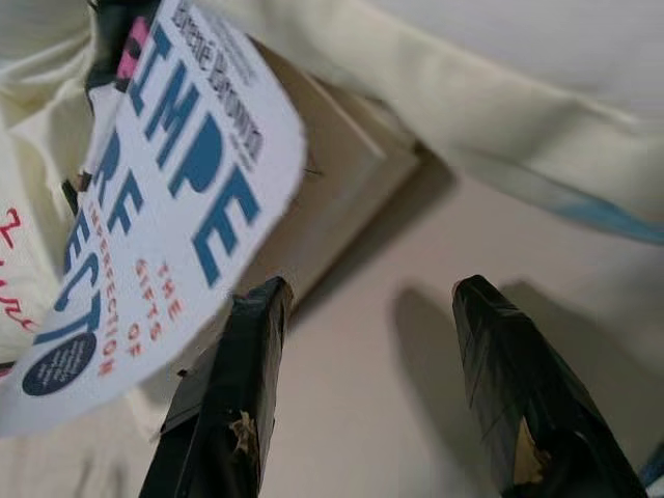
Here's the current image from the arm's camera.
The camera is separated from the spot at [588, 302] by 10 centimetres.
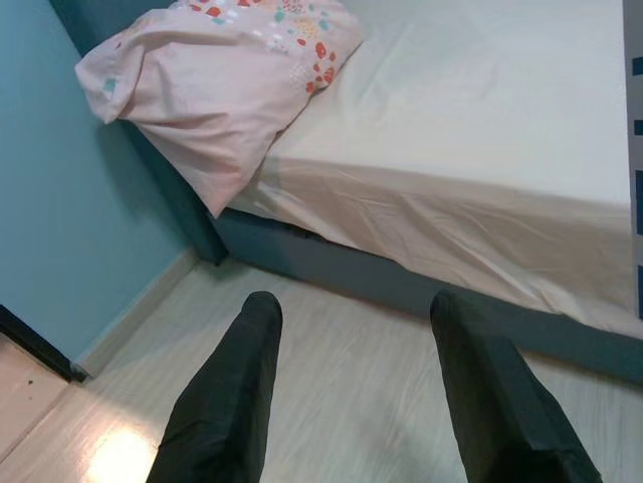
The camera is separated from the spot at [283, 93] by 80 centimetres.
